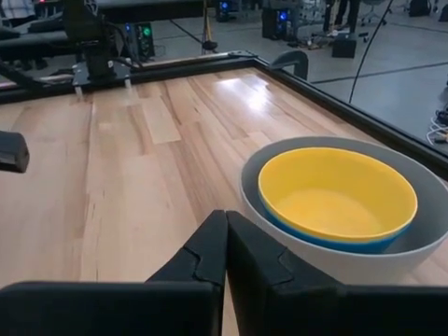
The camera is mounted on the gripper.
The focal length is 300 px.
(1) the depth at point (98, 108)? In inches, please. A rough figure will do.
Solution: about 22 in
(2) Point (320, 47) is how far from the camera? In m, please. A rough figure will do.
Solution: about 4.32 m
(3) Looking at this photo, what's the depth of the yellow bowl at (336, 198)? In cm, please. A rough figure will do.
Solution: about 29 cm
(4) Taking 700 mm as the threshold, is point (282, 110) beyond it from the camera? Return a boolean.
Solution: false
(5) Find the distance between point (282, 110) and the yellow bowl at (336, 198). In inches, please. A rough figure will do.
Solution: about 10 in
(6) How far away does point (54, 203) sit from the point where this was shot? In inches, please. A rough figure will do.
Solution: about 13 in
